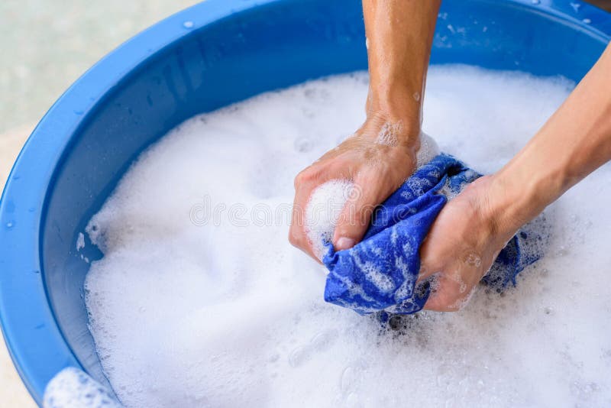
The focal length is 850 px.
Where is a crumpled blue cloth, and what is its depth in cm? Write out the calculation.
Pixel: (402, 244)
Opposite edges: (325, 288), (527, 227)
Size in the image = sqrt((527 - 325)**2 + (288 - 227)**2) = 211 px
Actual size ~ 20.0 cm
Depth = focal length * actual size / size in the image = 850 * 20.0 / 211 = 80.6 cm
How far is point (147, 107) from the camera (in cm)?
104.0
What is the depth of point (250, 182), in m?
1.062
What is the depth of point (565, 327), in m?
0.909
